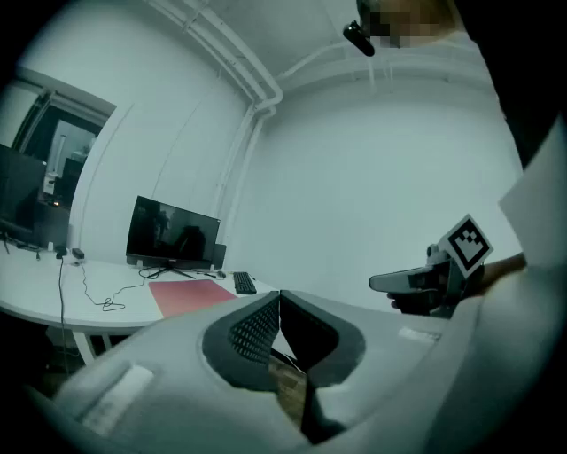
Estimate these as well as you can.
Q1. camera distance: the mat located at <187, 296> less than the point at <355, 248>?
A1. Yes

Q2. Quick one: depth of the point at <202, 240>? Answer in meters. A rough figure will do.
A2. 0.94 m

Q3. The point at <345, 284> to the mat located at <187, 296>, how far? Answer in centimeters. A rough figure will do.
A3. 106 cm

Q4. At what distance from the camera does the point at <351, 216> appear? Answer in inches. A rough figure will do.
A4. 40 in

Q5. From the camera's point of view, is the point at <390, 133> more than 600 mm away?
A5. Yes

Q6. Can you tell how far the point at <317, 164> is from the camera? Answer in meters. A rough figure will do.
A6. 1.26 m

